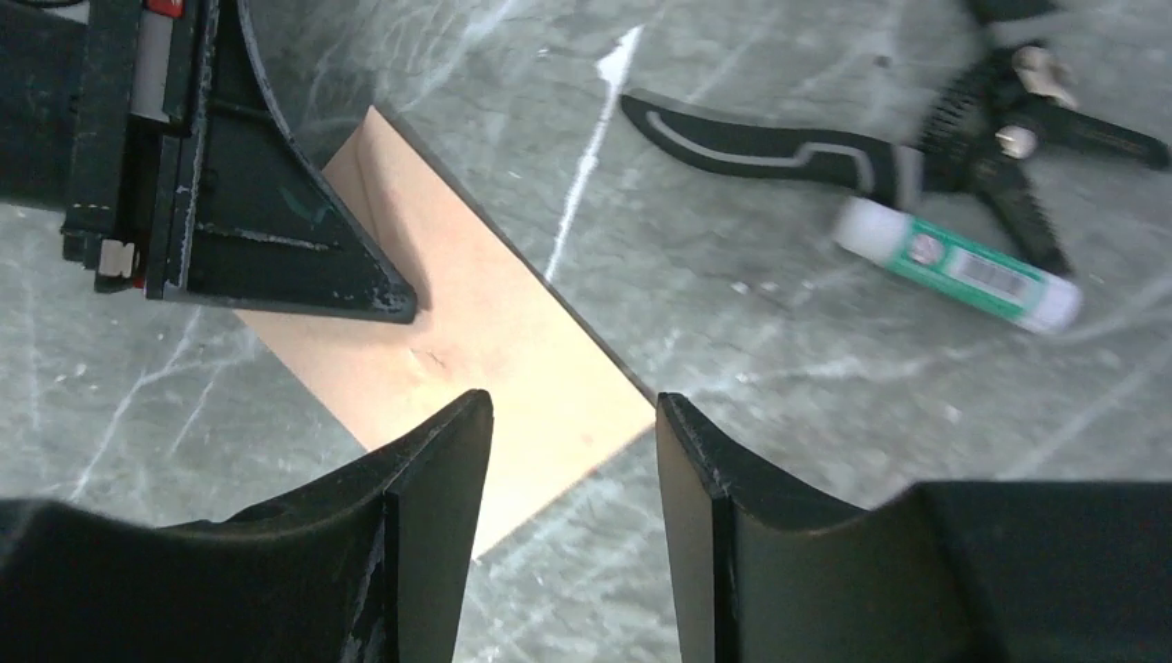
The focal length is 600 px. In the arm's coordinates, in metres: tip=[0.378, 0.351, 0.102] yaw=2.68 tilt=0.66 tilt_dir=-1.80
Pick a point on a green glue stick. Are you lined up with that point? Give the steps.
Green glue stick: at (954, 265)
Going straight down, the gripper lands at: (624, 325)
Error right in the picture ≈ 0.111 m
Error up in the picture ≈ 0.027 m
Picture right, in the arm's axes = (cos(yaw), sin(yaw)) = (cos(2.68), sin(2.68)) = (-0.895, 0.445)
Picture up, in the arm's axes = (-sin(yaw), cos(yaw)) = (-0.445, -0.895)
Move = error right × picture right + error up × picture up = 0.111 × (-0.895, 0.445) + 0.027 × (-0.445, -0.895) = (-0.111, 0.025) m
Target = tip + move = (0.378, 0.351) + (-0.111, 0.025) = (0.267, 0.376) m
Length of the move = √((-0.111)² + 0.025²) = 0.114 m
Lined up (within 0.02 m)? 0.114 ≥ 0.02, so no
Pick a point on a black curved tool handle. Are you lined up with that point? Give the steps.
Black curved tool handle: at (998, 183)
Going straight down, the gripper lands at: (624, 325)
Error right in the picture ≈ 0.125 m
Error up in the picture ≈ 0.053 m
Picture right, in the arm's axes = (cos(yaw), sin(yaw)) = (cos(2.68), sin(2.68)) = (-0.895, 0.445)
Picture up, in the arm's axes = (-sin(yaw), cos(yaw)) = (-0.445, -0.895)
Move = error right × picture right + error up × picture up = 0.125 × (-0.895, 0.445) + 0.053 × (-0.445, -0.895) = (-0.135, 0.008) m
Target = tip + move = (0.378, 0.351) + (-0.135, 0.008) = (0.243, 0.359) m
Length of the move = √((-0.135)² + 0.008²) = 0.135 m
Lined up (within 0.02 m)? 0.135 ≥ 0.02, so no
